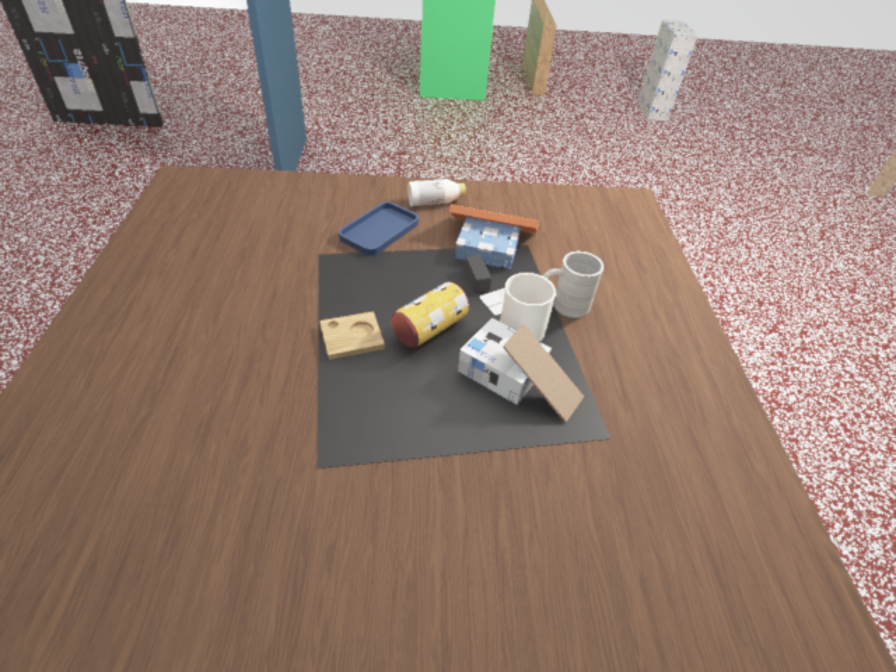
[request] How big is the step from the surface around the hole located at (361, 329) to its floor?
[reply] about 0.8 cm
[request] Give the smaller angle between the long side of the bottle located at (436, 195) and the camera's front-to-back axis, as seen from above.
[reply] about 73 deg
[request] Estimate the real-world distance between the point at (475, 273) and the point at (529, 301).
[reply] about 11.7 cm
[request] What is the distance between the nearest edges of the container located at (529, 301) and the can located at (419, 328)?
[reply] about 5.6 cm
